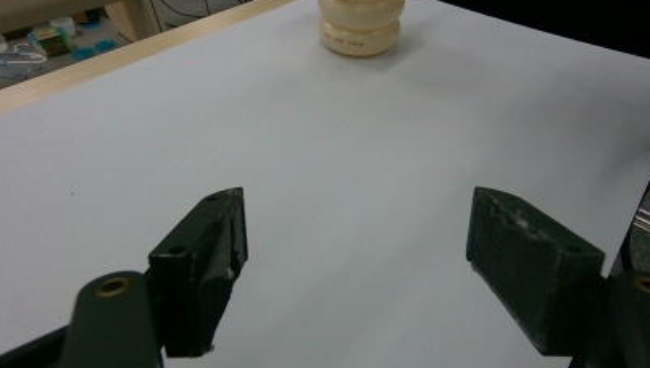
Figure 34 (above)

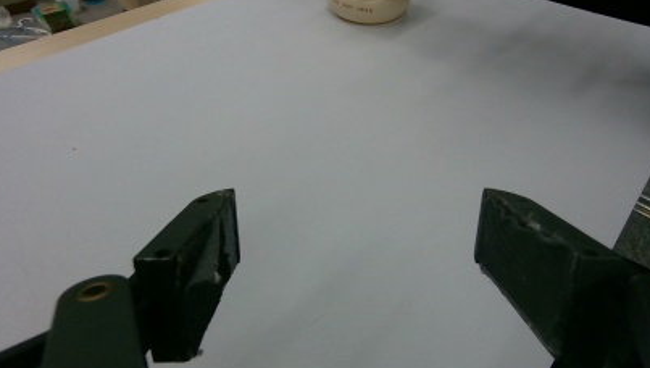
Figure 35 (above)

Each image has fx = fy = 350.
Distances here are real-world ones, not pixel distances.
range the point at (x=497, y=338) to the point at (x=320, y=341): 3.8 in
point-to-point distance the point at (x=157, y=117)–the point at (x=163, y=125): 0.6 in
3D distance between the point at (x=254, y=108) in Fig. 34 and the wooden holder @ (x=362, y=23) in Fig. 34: 6.2 in
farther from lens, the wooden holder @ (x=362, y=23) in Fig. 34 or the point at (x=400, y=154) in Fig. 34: the wooden holder @ (x=362, y=23) in Fig. 34
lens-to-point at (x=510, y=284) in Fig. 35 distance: 3.3 in
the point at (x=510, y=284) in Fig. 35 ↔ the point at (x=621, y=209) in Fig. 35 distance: 9.2 in
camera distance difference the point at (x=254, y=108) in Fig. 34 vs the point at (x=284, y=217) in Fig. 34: 3.7 in
